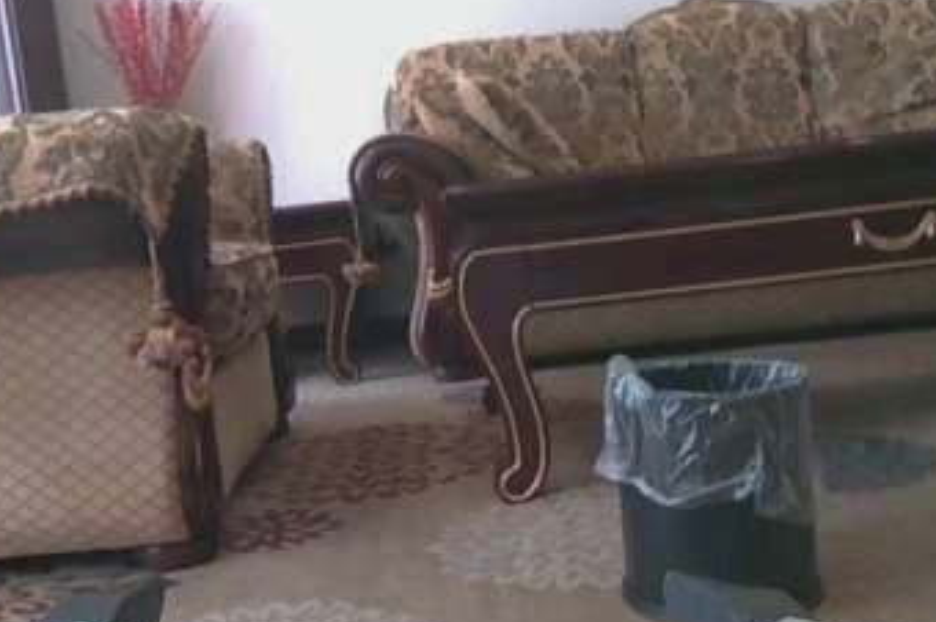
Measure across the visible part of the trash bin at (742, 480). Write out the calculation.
Real span ≈ 20.4 cm
Opposite edges: (618, 483), (810, 479)
Apparent span = √((810 − 618)² + (483 − 479)²) = 192 px
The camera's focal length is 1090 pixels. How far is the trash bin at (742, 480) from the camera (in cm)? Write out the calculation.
Distance = focal length × real span / apparent span = 1090 × 20.4 / 192 = 115.8 cm
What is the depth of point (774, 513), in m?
1.158
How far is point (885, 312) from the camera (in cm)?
281.2
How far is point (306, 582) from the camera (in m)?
1.499
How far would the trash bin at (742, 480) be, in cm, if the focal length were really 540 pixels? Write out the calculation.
Distance = focal length × real span / apparent span = 540 × 20.4 / 192 = 57.4 cm
